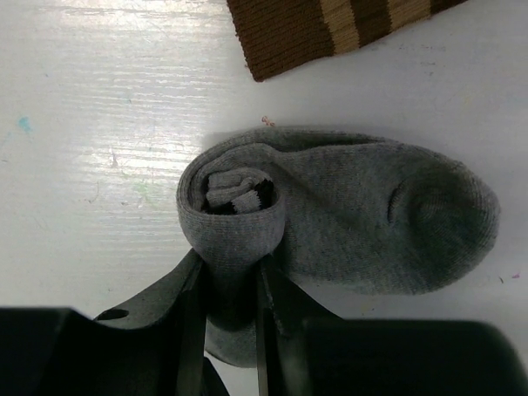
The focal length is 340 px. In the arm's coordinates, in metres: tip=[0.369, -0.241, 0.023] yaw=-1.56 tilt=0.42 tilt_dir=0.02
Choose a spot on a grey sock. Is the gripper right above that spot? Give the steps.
Grey sock: pixel (366, 214)
Where the gripper would land: (234, 252)
Offset right in the image ≈ 0.055 m
Offset up in the image ≈ 0.018 m
Image right, in the arm's axes = (cos(yaw), sin(yaw)) = (cos(-1.56), sin(-1.56)) = (0.011, -1.000)
Image up, in the arm's axes = (-sin(yaw), cos(yaw)) = (1.000, 0.011)
Move = offset right · image right + offset up · image up = 0.055 · (0.011, -1.000) + 0.018 · (1.000, 0.011) = (0.019, -0.055) m
New position = tip + move = (0.369, -0.241) + (0.019, -0.055) = (0.388, -0.296) m
Distance to move = √(0.019² + (-0.055)²) = 0.058 m
Lined up (within 0.02 m)? 0.058 ≥ 0.02, so no
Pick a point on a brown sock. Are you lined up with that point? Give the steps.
Brown sock: pixel (282, 34)
Where the gripper would land: (234, 252)
Offset right in the image ≈ 0.017 m
Offset up in the image ≈ 0.085 m
Image right, in the arm's axes = (cos(yaw), sin(yaw)) = (cos(-1.56), sin(-1.56)) = (0.011, -1.000)
Image up, in the arm's axes = (-sin(yaw), cos(yaw)) = (1.000, 0.011)
Move = offset right · image right + offset up · image up = 0.017 · (0.011, -1.000) + 0.085 · (1.000, 0.011) = (0.085, -0.016) m
New position = tip + move = (0.369, -0.241) + (0.085, -0.016) = (0.454, -0.257) m
Distance to move = √(0.085² + (-0.016)²) = 0.086 m
Lined up (within 0.02 m)? 0.086 ≥ 0.02, so no
